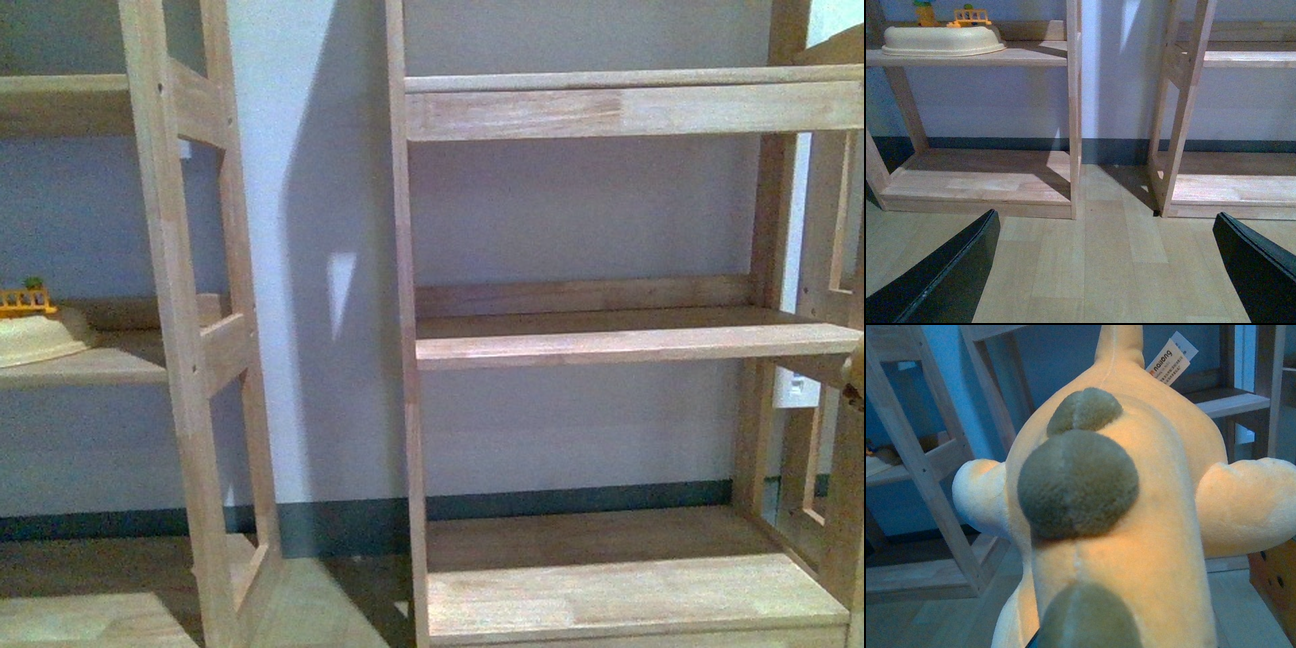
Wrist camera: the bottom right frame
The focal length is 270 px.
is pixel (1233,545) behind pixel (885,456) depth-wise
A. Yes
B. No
B
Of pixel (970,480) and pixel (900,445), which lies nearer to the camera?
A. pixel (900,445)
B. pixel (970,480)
B
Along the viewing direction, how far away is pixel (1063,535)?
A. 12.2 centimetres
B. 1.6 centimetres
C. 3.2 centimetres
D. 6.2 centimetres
D
